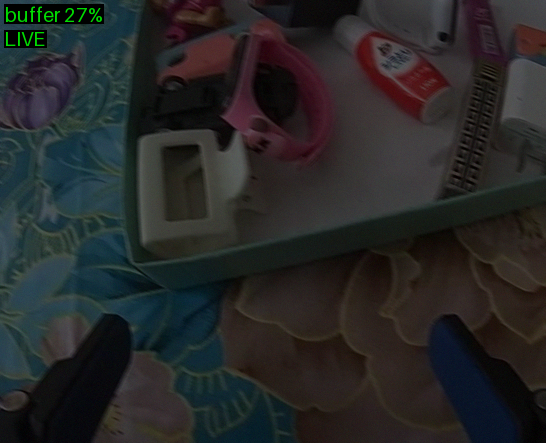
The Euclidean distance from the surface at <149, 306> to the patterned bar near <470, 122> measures 15.8 centimeters.
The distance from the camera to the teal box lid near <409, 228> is 14.3 centimeters.
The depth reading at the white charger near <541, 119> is 13.8 centimeters.
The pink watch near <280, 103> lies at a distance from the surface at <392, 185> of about 6.0 centimeters.
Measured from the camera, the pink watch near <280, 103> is 16.5 centimeters away.
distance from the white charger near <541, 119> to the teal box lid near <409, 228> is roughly 7.9 centimeters
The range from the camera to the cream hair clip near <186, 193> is 15.3 centimeters.
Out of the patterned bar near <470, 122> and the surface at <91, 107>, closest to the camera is the patterned bar near <470, 122>.
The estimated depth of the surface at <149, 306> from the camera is 16.0 centimeters.
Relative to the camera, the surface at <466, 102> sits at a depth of 15.6 centimeters.
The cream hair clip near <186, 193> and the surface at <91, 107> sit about 12.4 centimeters from each other.
